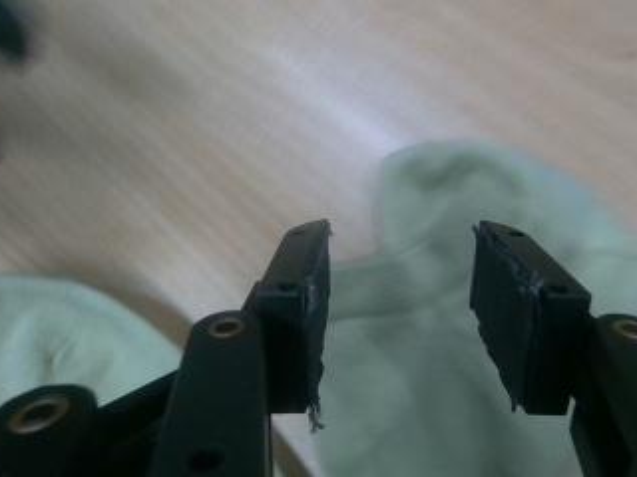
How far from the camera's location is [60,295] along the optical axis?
0.492 ft

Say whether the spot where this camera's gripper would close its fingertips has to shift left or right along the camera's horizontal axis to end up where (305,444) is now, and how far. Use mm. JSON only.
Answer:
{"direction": "left", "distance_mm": 23}

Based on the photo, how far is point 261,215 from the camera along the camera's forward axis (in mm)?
150

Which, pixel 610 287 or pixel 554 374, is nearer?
pixel 554 374

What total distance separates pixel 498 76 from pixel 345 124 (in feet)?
0.198

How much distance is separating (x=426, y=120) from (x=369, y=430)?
106 millimetres

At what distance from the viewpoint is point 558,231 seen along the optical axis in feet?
0.450

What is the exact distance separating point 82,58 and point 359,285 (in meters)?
0.140

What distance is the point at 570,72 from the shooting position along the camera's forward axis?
0.502 feet

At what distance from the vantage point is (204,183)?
0.156m

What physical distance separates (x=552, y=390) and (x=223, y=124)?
0.136m

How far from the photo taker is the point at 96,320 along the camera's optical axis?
14.6cm

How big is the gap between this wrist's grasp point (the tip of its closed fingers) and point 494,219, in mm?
52

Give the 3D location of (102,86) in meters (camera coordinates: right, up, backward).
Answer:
(-0.081, 0.058, -0.172)

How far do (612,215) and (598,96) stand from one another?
1.83 inches

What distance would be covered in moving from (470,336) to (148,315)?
0.337 ft

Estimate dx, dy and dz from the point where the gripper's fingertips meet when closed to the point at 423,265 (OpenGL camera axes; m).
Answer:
(0.015, -0.002, -0.028)

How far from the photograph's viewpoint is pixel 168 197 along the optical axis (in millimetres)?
156

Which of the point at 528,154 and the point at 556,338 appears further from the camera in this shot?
the point at 528,154

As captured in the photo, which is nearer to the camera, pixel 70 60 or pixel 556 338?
pixel 556 338

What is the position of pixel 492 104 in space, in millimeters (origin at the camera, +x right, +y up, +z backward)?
(64, 49, -152)

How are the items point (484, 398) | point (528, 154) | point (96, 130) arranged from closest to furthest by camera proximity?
point (484, 398), point (528, 154), point (96, 130)

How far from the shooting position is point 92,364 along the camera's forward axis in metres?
0.142

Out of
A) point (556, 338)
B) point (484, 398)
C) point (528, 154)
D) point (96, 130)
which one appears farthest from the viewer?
point (96, 130)

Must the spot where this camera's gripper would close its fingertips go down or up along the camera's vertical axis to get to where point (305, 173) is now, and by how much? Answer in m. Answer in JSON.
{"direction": "up", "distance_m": 0.029}

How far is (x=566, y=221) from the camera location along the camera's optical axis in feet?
0.452

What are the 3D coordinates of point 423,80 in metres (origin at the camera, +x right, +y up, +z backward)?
(0.039, 0.059, -0.158)
